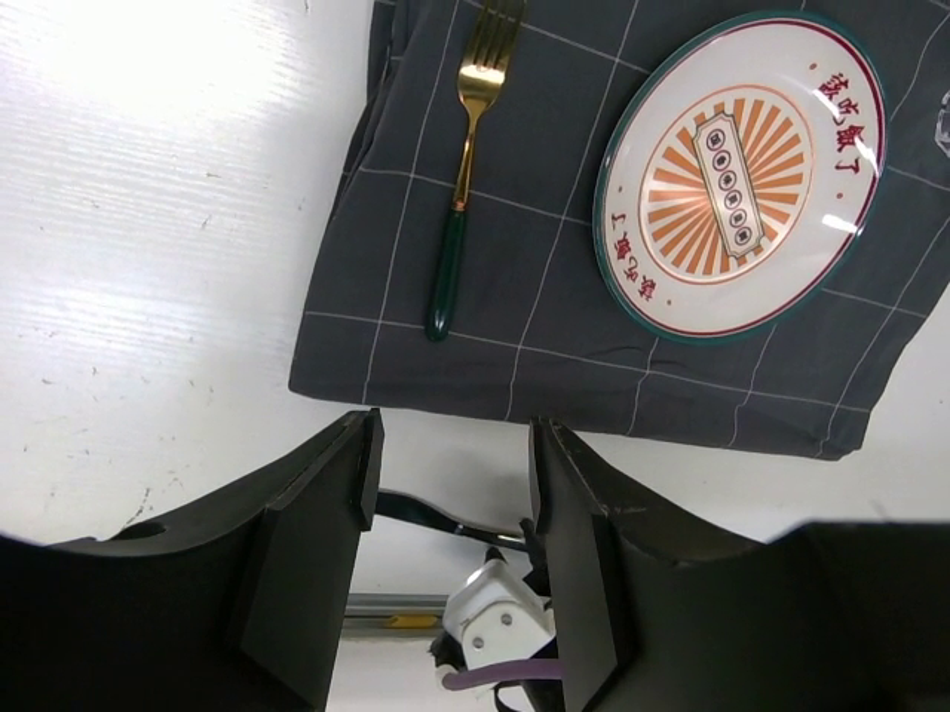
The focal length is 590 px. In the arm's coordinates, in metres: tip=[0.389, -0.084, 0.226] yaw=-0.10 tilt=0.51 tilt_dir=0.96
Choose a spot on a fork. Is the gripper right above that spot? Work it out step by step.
Fork: at (490, 48)
Spot straight below the gripper: (372, 240)
Offset right in the image ≈ 0.067 m
Offset up in the image ≈ 0.097 m
Image right, in the arm's axes = (cos(yaw), sin(yaw)) = (cos(-0.10), sin(-0.10)) = (0.995, -0.100)
Image up, in the arm's axes = (-sin(yaw), cos(yaw)) = (0.100, 0.995)
Move = offset right × image right + offset up × image up = 0.067 × (0.995, -0.100) + 0.097 × (0.100, 0.995) = (0.076, 0.090) m
Goal = tip + move = (0.389, -0.084) + (0.076, 0.090) = (0.465, 0.006) m
Distance to move = √(0.076² + 0.090²) = 0.118 m
Lined up (within 0.02 m)? 0.118 ≥ 0.02, so no
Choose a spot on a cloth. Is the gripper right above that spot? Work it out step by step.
Cloth: at (542, 344)
Spot straight below the gripper: (372, 240)
Offset right in the image ≈ 0.108 m
Offset up in the image ≈ -0.079 m
Image right, in the arm's axes = (cos(yaw), sin(yaw)) = (cos(-0.10), sin(-0.10)) = (0.995, -0.100)
Image up, in the arm's axes = (-sin(yaw), cos(yaw)) = (0.100, 0.995)
Move = offset right × image right + offset up × image up = 0.108 × (0.995, -0.100) + (-0.079) × (0.100, 0.995) = (0.100, -0.089) m
Goal = tip + move = (0.389, -0.084) + (0.100, -0.089) = (0.489, -0.173) m
Distance to move = √(0.100² + (-0.089)²) = 0.134 m
Lined up (within 0.02 m)? 0.134 ≥ 0.02, so no
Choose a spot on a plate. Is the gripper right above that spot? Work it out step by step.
Plate: at (736, 184)
Spot straight below the gripper: (372, 240)
Offset right in the image ≈ 0.232 m
Offset up in the image ≈ 0.022 m
Image right, in the arm's axes = (cos(yaw), sin(yaw)) = (cos(-0.10), sin(-0.10)) = (0.995, -0.100)
Image up, in the arm's axes = (-sin(yaw), cos(yaw)) = (0.100, 0.995)
Move = offset right × image right + offset up × image up = 0.232 × (0.995, -0.100) + 0.022 × (0.100, 0.995) = (0.233, -0.001) m
Goal = tip + move = (0.389, -0.084) + (0.233, -0.001) = (0.622, -0.085) m
Distance to move = √(0.233² + (-0.001)²) = 0.233 m
Lined up (within 0.02 m)? 0.233 ≥ 0.02, so no
